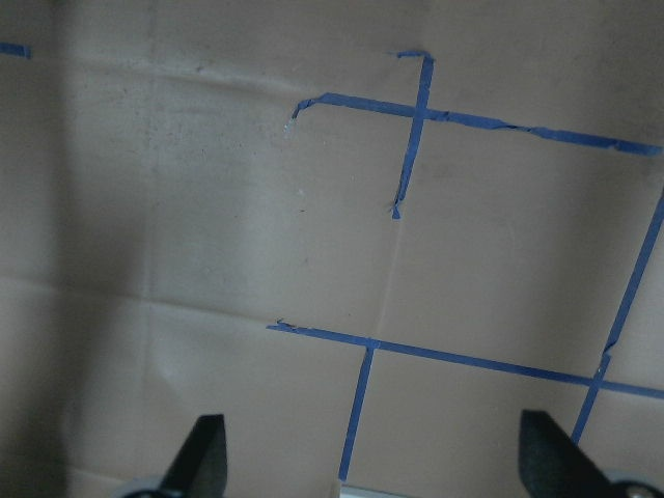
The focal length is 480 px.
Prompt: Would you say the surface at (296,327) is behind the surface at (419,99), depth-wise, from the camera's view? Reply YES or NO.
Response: YES

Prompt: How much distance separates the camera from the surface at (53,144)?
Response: approximately 47.8 centimeters

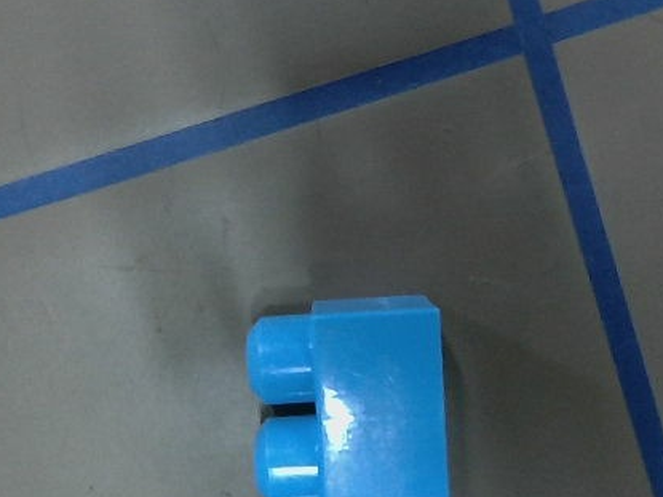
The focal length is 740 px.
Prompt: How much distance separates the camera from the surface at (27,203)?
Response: approximately 23.9 centimeters

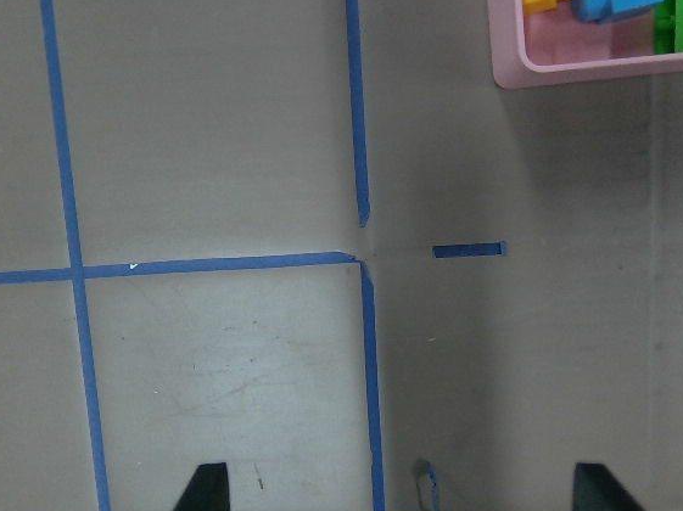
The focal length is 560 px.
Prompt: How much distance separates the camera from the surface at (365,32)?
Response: approximately 45.2 centimeters

